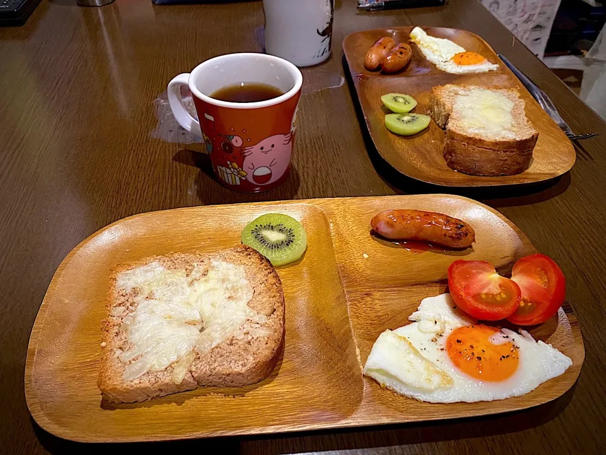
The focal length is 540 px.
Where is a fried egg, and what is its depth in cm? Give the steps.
Location: (460, 358)
Opposite edges: (371, 351), (570, 364)
Apparent size = √((570 - 371)² + (364 - 351)²) = 199 px
Actual size ≈ 11.5 cm
Depth = focal length · actual size / apparent size = 540 · 11.5 / 199 = 31.2 cm
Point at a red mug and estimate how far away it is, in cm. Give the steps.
Location: (242, 124)
Opposite edges: (218, 57), (270, 188)
Apparent size = √((270 - 218)² + (188 - 57)²) = 141 px
Actual size ≈ 10.4 cm
Depth = focal length · actual size / apparent size = 540 · 10.4 / 141 = 39.8 cm
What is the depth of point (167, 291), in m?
0.34
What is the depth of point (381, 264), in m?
0.37
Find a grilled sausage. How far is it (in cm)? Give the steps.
Location: (423, 228)
Opposite edges: (372, 220), (474, 236)
Apparent size = √((474 - 372)² + (236 - 220)²) = 103 px
Actual size ≈ 7.1 cm
Depth = focal length · actual size / apparent size = 540 · 7.1 / 103 = 37.2 cm
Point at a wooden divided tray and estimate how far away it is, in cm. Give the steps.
Location: (317, 323)
Opposite edges: (29, 354), (570, 312)
Apparent size = √((570 - 29)² + (354 - 312)²) = 543 px
Actual size ≈ 33.4 cm
Depth = focal length · actual size / apparent size = 540 · 33.4 / 543 = 33.2 cm
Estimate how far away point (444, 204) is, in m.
0.40
